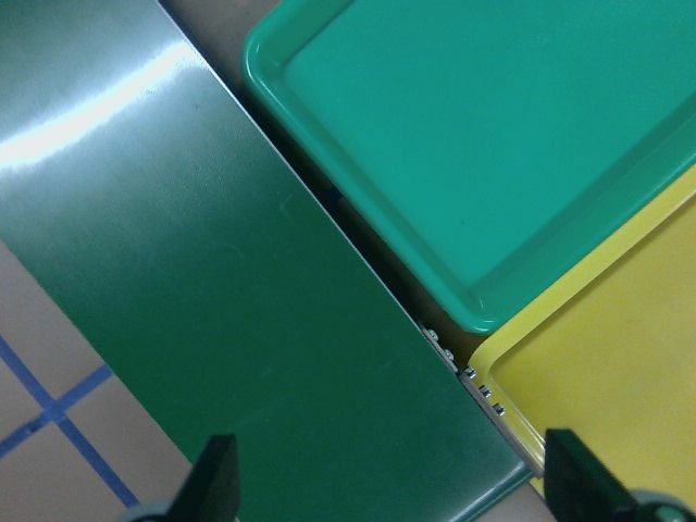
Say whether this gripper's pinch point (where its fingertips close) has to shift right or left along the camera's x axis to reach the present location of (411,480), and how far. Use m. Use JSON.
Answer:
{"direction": "right", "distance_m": 0.022}

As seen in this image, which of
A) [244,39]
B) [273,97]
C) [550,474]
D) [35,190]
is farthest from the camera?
[244,39]

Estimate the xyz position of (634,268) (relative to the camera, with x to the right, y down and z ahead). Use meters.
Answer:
(0.194, 0.007, 0.347)

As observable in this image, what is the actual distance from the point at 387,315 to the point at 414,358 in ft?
0.094

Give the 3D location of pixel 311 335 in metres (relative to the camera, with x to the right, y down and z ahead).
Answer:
(-0.024, 0.044, 0.283)

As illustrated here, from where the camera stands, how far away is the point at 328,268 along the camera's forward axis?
27.9cm

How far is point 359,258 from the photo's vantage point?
27.8cm

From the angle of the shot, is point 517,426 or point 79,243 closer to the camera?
point 79,243

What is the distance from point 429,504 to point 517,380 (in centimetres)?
11.0

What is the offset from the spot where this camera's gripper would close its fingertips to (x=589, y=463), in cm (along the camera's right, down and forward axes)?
(4.7, -0.9, -3.6)

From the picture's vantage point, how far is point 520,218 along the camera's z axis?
0.345m

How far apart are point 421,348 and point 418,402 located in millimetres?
32

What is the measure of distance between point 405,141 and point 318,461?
0.689 ft

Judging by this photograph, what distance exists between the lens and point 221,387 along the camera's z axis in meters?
0.285

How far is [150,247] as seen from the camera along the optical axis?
0.915 feet

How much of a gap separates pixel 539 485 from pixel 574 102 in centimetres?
25.9

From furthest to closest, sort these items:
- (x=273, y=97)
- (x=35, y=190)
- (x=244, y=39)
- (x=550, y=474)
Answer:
(x=244, y=39) > (x=273, y=97) > (x=35, y=190) > (x=550, y=474)

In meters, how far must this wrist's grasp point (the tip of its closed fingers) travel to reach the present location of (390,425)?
0.133

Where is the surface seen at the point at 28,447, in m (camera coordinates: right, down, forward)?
(-0.234, 0.136, 0.359)

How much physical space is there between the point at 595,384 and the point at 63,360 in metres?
0.376

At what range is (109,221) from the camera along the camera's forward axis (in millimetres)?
278

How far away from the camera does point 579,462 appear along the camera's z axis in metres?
0.124

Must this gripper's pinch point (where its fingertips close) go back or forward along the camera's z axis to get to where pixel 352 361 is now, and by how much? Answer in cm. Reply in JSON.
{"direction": "forward", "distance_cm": 12.4}

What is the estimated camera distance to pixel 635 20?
13.13 inches

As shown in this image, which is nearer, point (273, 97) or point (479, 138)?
point (273, 97)

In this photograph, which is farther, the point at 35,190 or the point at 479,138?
the point at 479,138

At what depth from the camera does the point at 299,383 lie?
28.5 centimetres
